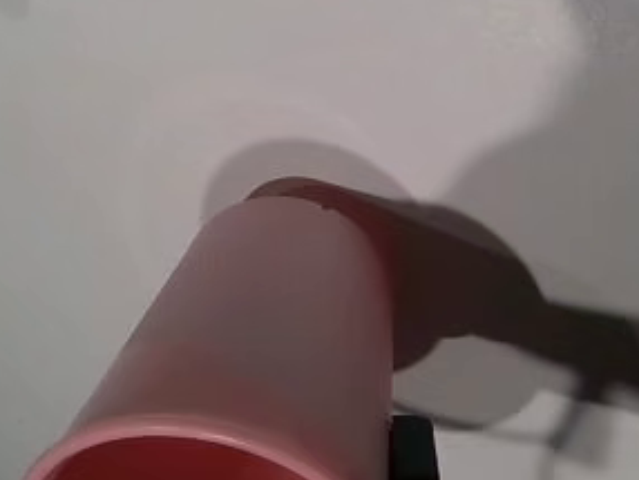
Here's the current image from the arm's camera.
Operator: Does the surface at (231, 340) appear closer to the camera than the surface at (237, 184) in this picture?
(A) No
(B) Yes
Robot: (B) Yes
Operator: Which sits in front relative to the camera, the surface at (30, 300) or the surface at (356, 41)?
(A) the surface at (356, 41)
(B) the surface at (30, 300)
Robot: (A) the surface at (356, 41)
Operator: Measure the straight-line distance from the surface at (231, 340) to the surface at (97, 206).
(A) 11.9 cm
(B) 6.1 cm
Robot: (A) 11.9 cm
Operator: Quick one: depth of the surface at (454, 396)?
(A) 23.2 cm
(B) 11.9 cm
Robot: (A) 23.2 cm
